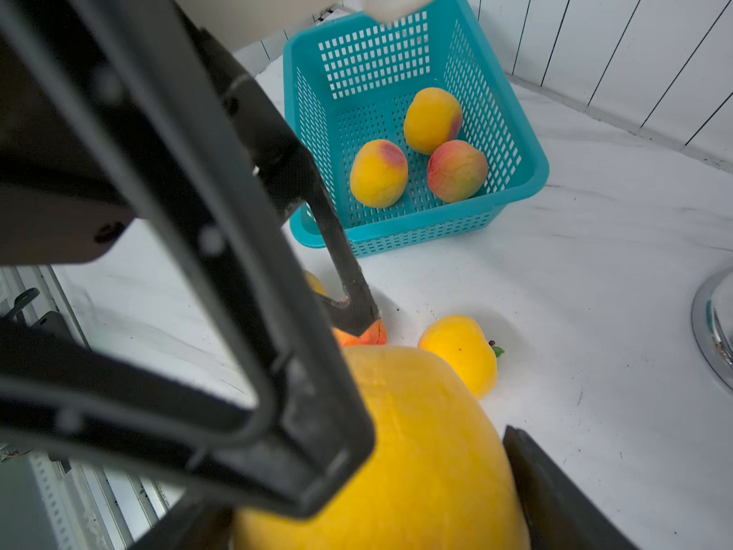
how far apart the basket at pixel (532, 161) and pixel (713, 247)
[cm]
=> ~23.7 cm
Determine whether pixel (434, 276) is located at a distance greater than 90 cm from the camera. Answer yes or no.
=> no
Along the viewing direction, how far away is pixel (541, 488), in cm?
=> Roughly 7.3 cm.
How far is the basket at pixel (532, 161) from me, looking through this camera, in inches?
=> It's roughly 11.6 in from the lens.
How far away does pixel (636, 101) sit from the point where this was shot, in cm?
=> Roughly 40.6 cm.
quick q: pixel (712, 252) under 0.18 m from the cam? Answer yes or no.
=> no
